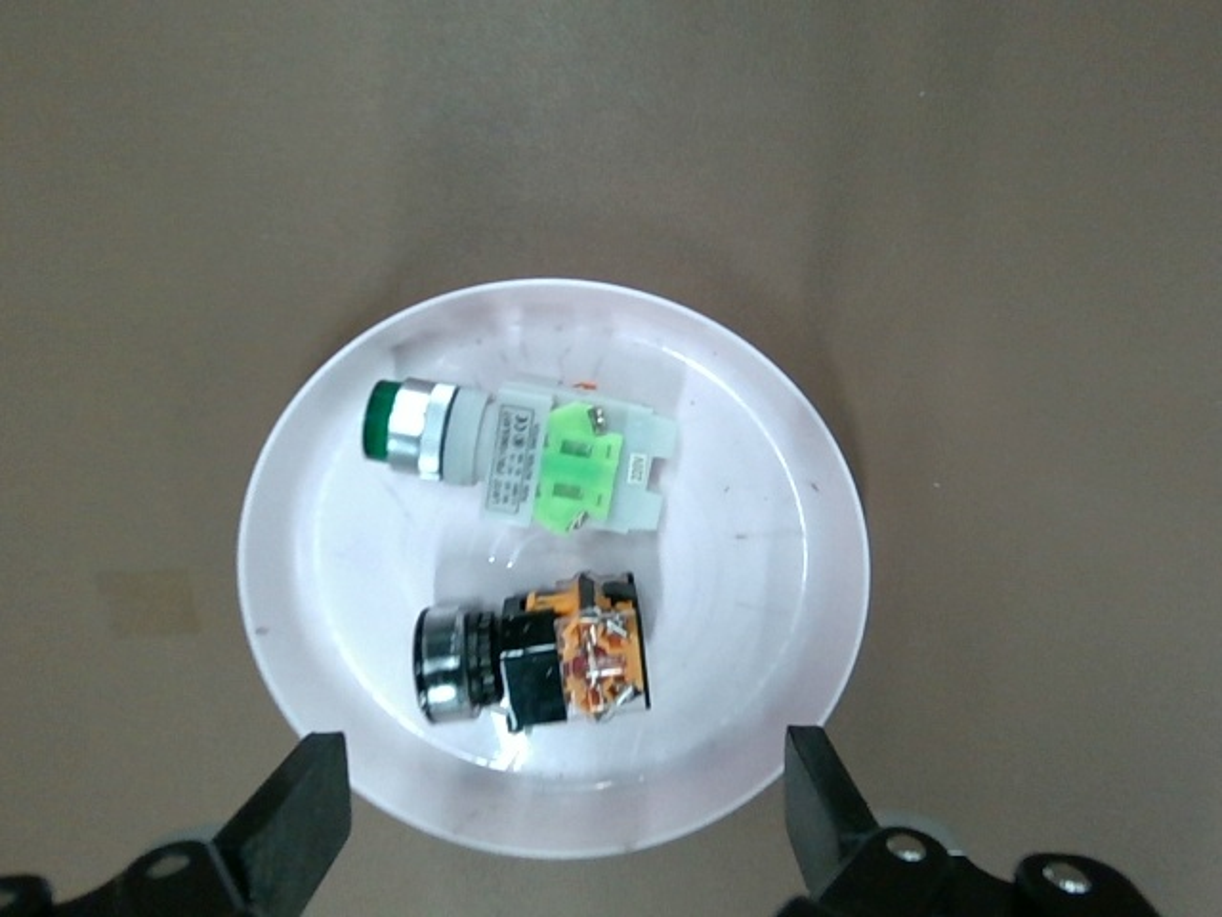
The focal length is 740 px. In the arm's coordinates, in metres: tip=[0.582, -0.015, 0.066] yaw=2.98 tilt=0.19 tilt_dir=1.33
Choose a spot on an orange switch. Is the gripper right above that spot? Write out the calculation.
Orange switch: at (537, 660)
Going straight down, the gripper lands at: (583, 636)
Gap right in the image: about -0.013 m
Gap up in the image: about -0.006 m
Image right, in the arm's axes = (cos(yaw), sin(yaw)) = (cos(2.98), sin(2.98)) = (-0.987, 0.161)
Image up, in the arm's axes = (-sin(yaw), cos(yaw)) = (-0.161, -0.987)
Move = gap right * image right + gap up * image up = -0.013 * (-0.987, 0.161) + (-0.006) * (-0.161, -0.987) = (0.014, 0.004) m
New position = tip + move = (0.582, -0.015) + (0.014, 0.004) = (0.596, -0.011) m
Length of the move = sqrt(0.014^2 + 0.004^2) = 0.015 m
Lined up (within 0.02 m)? 0.015 < 0.02, so yes
